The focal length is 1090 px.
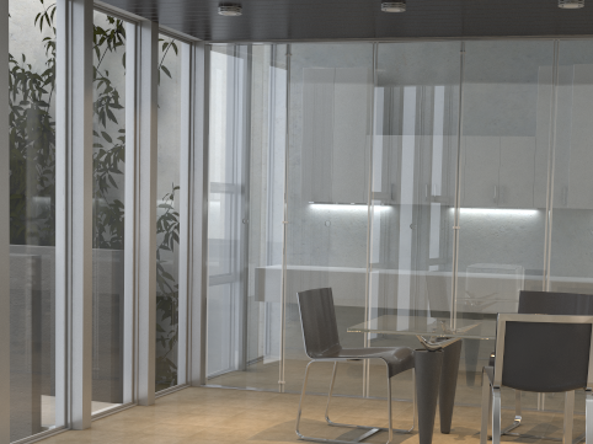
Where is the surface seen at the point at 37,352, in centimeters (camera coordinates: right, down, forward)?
(-156, 79, 663)

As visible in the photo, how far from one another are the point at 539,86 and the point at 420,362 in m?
2.54

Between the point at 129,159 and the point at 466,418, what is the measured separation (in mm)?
2963

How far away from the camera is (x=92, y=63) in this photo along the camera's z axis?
22.9 feet

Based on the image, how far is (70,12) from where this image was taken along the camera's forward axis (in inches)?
272

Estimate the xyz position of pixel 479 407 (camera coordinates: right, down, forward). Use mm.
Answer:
(1349, 1370, 7926)

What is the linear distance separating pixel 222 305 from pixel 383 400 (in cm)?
149

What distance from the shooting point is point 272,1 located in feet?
22.5

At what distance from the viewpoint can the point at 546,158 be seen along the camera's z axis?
25.6ft

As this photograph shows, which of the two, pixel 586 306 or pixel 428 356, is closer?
pixel 428 356

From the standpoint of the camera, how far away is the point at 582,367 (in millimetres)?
5661

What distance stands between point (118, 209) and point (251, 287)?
140cm

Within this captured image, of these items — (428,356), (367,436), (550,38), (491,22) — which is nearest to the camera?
(428,356)

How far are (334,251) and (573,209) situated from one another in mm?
1818

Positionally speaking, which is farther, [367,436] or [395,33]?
[395,33]

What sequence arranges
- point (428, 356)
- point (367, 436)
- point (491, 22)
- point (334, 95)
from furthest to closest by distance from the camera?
point (334, 95), point (491, 22), point (367, 436), point (428, 356)

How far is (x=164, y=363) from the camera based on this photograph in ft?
27.2

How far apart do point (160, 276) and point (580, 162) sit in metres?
3.18

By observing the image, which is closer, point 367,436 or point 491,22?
point 367,436

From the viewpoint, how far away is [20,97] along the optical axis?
644 centimetres

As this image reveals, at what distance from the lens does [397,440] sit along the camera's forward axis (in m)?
6.73

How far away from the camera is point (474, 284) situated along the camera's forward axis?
7.94 m

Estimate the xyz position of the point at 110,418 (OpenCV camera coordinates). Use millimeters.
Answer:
(-1245, 1318, 7301)
